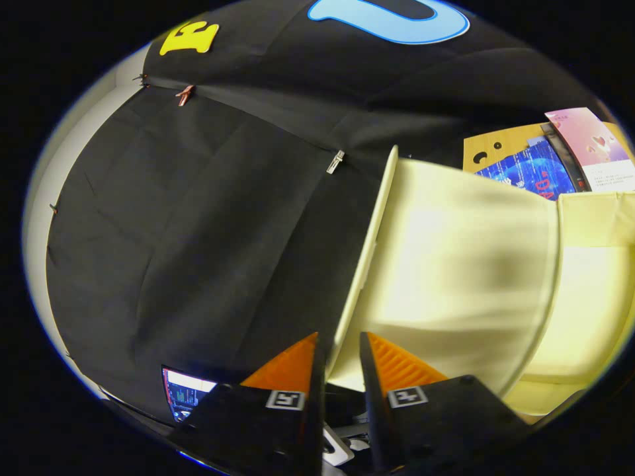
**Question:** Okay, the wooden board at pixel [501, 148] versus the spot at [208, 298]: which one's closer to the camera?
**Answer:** the wooden board at pixel [501, 148]

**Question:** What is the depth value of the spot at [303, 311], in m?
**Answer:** 0.75 m

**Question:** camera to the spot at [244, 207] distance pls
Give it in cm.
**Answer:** 70 cm

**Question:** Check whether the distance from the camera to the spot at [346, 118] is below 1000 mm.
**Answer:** yes

